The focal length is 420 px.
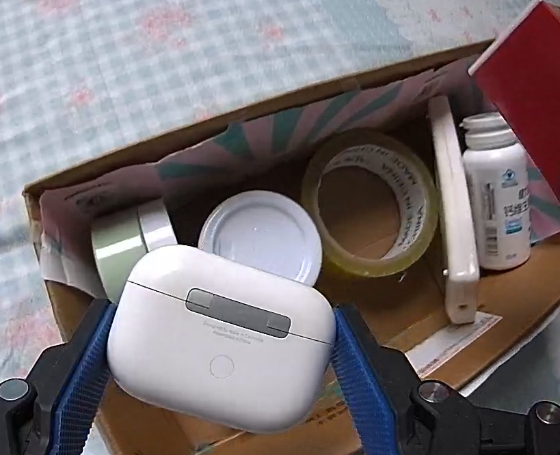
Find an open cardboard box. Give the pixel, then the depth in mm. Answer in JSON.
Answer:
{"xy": [520, 305], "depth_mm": 221}

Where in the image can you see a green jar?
(116,257)

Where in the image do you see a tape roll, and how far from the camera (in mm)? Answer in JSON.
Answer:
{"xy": [372, 203], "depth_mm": 301}

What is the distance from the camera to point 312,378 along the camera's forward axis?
4.18 inches

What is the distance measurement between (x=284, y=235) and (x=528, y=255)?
19.4 centimetres

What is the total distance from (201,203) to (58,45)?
198mm

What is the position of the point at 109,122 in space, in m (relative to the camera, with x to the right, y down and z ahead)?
(-0.127, -0.080, 0.287)

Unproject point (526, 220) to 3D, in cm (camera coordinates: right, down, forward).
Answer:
(18.2, -0.4, 26.7)

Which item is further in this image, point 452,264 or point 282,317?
point 452,264

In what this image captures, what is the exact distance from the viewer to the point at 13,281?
0.824 ft

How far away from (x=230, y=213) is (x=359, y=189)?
113mm

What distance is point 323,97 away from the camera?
0.724 ft

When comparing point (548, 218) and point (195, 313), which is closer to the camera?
point (195, 313)

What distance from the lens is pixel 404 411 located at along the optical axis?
0.076 meters

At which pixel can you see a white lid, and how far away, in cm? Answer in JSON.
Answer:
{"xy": [260, 238], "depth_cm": 22.9}

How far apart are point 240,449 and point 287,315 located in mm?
153

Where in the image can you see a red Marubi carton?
[553,88]

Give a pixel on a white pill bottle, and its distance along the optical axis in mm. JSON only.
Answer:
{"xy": [499, 195], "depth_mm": 260}

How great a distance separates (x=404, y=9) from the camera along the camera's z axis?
0.356m

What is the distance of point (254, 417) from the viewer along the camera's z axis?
100 mm

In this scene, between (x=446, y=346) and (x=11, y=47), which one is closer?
(x=446, y=346)

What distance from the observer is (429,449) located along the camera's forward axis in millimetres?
65

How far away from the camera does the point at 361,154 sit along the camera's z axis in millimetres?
285
